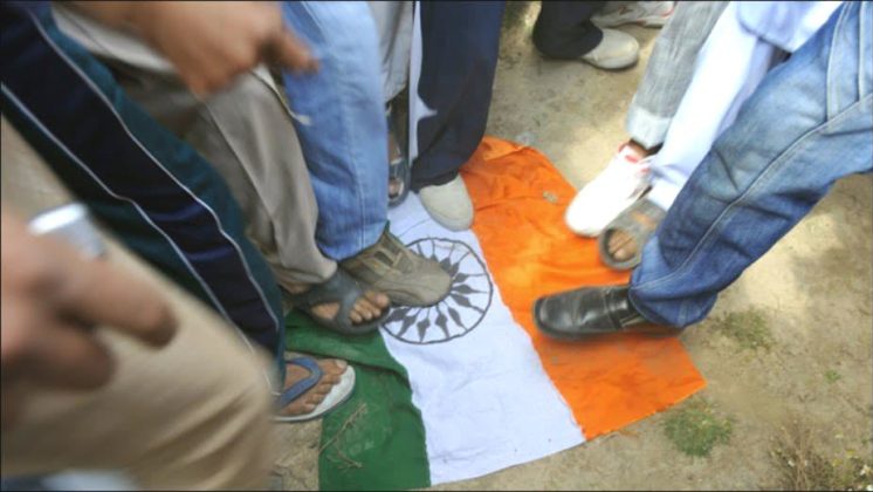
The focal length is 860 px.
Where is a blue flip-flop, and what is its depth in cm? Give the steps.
Position in the image: (309, 384)
Endpoints: (275, 404), (353, 376)
Apparent span = √((353 − 275)² + (404 − 376)²) = 83 px
True span ≈ 15.0 cm
Distance = focal length × true span / apparent span = 860 × 15.0 / 83 = 155.4 cm
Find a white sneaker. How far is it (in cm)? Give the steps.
Position in the image: (609, 193)
Endpoints: (572, 231), (650, 156)
Apparent span = √((650 − 572)² + (231 − 156)²) = 108 px
True span ≈ 21.8 cm
Distance = focal length × true span / apparent span = 860 × 21.8 / 108 = 173.6 cm
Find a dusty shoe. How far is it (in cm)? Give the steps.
Position in the image: (399, 273)
Endpoints: (343, 260), (447, 291)
Apparent span = √((447 − 343)² + (291 − 260)²) = 109 px
True span ≈ 21.0 cm
Distance = focal length × true span / apparent span = 860 × 21.0 / 109 = 165.7 cm
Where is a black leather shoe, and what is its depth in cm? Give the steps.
Position in the image: (591, 314)
Endpoints: (534, 311), (680, 330)
Apparent span = √((680 − 534)² + (330 − 311)²) = 147 px
True span ≈ 27.3 cm
Distance = focal length × true span / apparent span = 860 × 27.3 / 147 = 159.7 cm
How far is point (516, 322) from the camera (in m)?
1.671
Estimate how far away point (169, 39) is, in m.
1.006
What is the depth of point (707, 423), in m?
1.542
